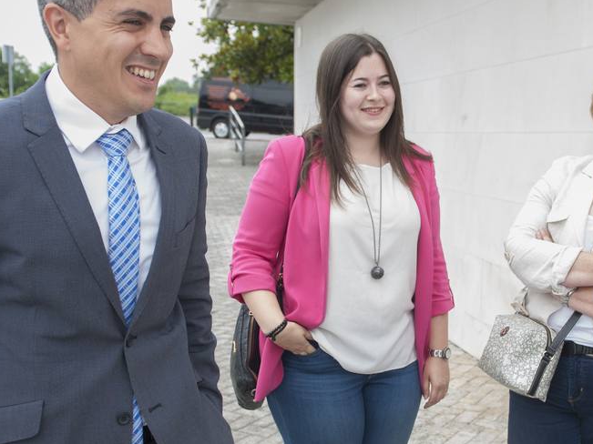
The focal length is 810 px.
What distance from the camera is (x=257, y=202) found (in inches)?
108

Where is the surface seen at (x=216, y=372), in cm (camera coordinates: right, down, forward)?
(-21, 40, 222)

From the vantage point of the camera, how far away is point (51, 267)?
171 cm

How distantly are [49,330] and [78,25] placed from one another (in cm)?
62

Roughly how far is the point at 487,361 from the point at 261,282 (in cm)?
79

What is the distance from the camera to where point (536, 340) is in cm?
248

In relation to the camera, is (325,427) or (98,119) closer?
(98,119)

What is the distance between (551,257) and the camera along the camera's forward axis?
249cm

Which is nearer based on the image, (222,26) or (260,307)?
(260,307)

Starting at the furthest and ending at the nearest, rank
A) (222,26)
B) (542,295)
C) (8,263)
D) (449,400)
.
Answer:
(222,26) → (449,400) → (542,295) → (8,263)

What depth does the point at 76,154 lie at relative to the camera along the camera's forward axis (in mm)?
1819

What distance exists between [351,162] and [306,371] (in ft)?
2.34

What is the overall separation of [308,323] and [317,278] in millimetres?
148

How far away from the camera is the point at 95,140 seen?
1.82 m

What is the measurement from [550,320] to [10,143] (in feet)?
5.55

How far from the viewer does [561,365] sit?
2470mm

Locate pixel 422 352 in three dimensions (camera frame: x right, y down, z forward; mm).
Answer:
(444, 464, 2844)

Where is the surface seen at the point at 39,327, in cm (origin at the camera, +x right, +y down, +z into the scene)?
(-51, 21, 172)

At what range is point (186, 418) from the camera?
6.38 ft

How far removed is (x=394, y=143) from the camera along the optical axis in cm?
285

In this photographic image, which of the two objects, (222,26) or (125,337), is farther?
(222,26)

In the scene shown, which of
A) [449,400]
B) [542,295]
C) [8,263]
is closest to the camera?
[8,263]

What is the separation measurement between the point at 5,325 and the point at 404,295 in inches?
54.6
